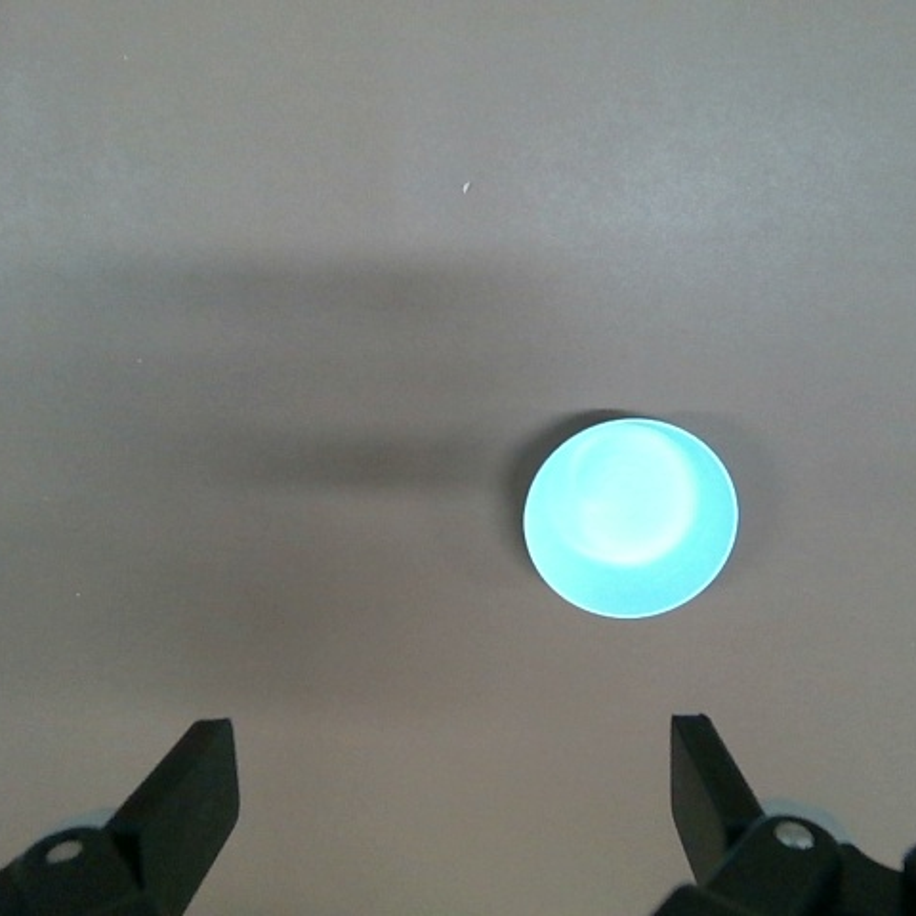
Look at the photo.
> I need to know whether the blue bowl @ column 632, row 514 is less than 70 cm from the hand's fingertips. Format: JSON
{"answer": true}
